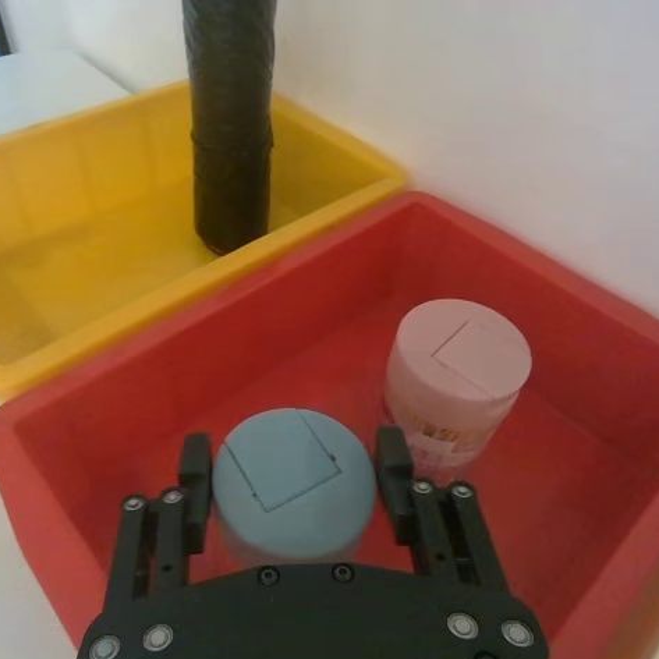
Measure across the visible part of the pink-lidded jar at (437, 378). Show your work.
Actual span ≈ 4.6 cm
Edge pixels: (391, 353), (505, 417)
Span in the image = √((505 − 391)² + (417 − 353)²) = 131 px
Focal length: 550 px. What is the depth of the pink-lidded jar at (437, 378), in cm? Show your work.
Distance from the camera = focal length × actual span ÷ span in the image = 550 × 4.6 ÷ 131 = 19.3 cm
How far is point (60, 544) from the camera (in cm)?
16.0
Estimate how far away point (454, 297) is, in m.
0.288
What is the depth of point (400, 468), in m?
0.159
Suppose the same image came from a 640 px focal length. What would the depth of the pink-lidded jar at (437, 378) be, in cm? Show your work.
Distance from the camera = focal length × actual span ÷ span in the image = 640 × 4.6 ÷ 131 = 22.5 cm
